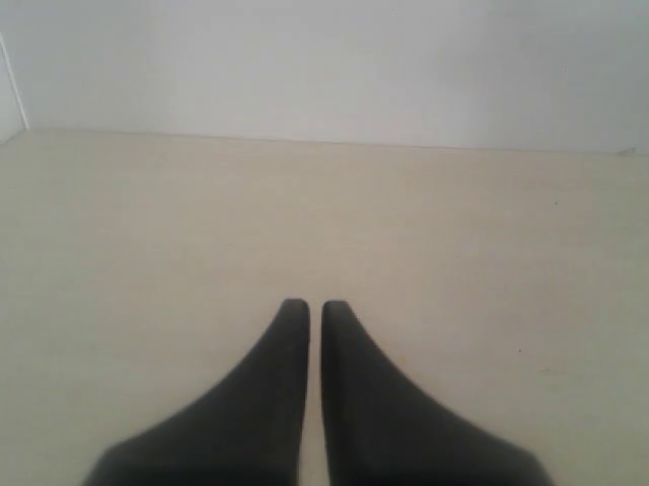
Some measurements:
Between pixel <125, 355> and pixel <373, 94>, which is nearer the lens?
Pixel <125, 355>
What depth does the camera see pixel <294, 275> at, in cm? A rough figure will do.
43 centimetres
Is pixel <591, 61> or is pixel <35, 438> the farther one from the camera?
Pixel <591, 61>
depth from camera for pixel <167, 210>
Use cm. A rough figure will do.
52 centimetres
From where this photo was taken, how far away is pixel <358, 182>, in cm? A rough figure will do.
58 centimetres
